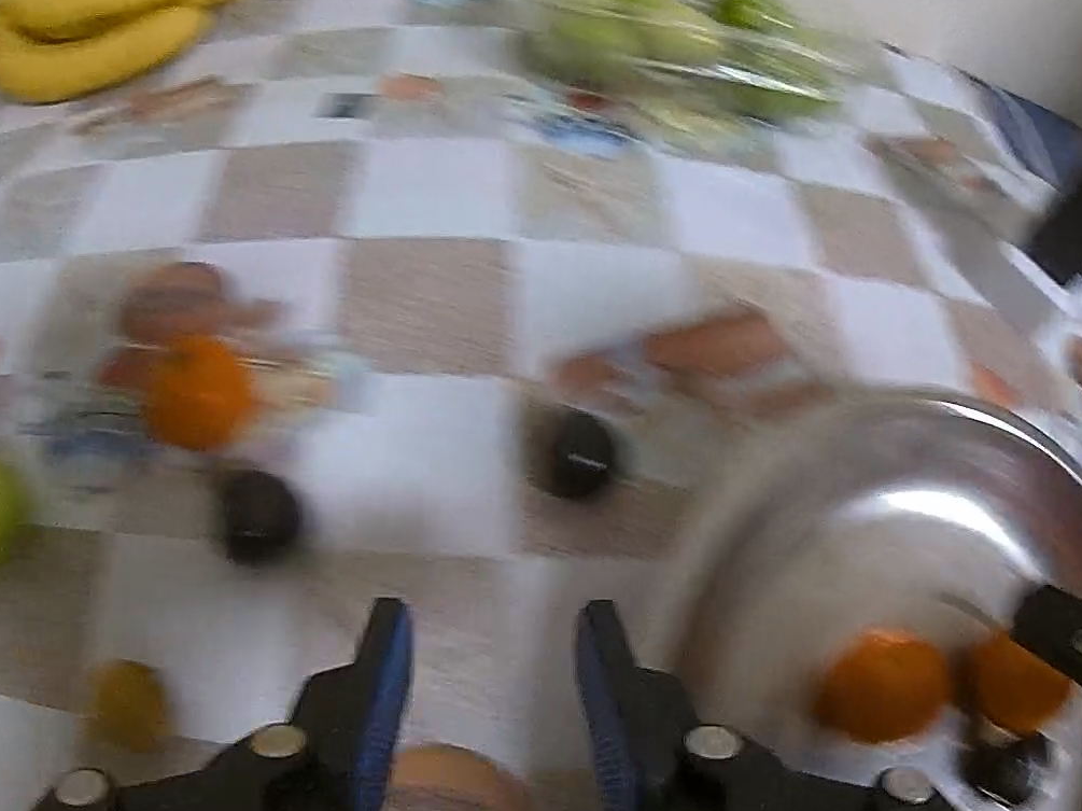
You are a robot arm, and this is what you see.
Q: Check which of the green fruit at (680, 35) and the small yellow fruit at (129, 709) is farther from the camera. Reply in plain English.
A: From the camera's viewpoint, the farther of the green fruit at (680, 35) and the small yellow fruit at (129, 709) is the green fruit.
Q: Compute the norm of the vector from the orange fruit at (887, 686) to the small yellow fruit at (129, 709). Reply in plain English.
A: The segment joining the orange fruit at (887, 686) and the small yellow fruit at (129, 709) has a length of 207 mm.
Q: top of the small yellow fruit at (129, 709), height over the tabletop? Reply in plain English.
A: Measured up from the tabletop, the highest point of the small yellow fruit at (129, 709) is at 23 mm.
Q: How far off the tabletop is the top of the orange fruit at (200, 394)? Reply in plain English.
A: The top of the orange fruit at (200, 394) is 32 mm above the tabletop.
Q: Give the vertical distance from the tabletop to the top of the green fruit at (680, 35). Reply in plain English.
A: The top of the green fruit at (680, 35) is 50 mm above the tabletop.
